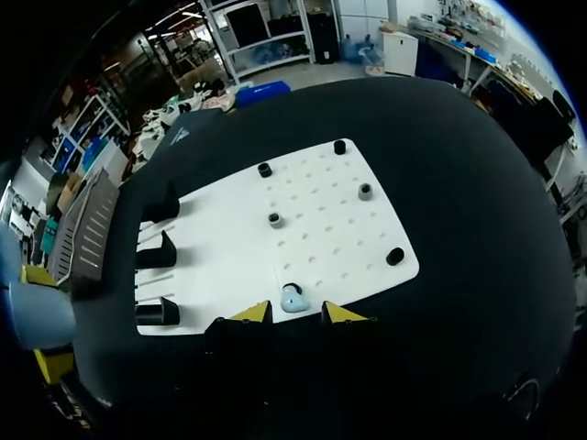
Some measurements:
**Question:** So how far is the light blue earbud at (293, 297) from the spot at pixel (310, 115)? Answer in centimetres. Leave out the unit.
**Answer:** 23.8

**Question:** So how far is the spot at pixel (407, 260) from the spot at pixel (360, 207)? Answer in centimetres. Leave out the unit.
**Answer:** 5.9

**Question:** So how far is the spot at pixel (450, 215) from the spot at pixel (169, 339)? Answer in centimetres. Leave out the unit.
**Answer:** 30.7

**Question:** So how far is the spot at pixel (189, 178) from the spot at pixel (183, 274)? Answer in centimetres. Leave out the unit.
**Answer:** 14.1

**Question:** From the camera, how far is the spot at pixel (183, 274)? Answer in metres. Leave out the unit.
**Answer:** 0.164

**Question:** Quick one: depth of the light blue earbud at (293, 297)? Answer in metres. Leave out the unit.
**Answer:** 0.106

